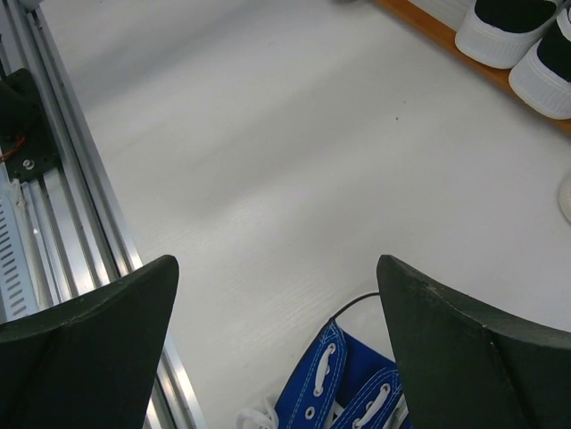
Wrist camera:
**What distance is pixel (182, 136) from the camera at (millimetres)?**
Approx. 443 mm.

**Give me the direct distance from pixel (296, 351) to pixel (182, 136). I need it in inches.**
Approx. 11.5 in.

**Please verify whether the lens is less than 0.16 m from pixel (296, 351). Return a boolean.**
False

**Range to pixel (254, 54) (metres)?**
Approx. 0.467 m.

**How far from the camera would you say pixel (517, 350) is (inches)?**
Approx. 2.5 in.

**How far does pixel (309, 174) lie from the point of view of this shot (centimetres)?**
Approx. 39.2 cm.

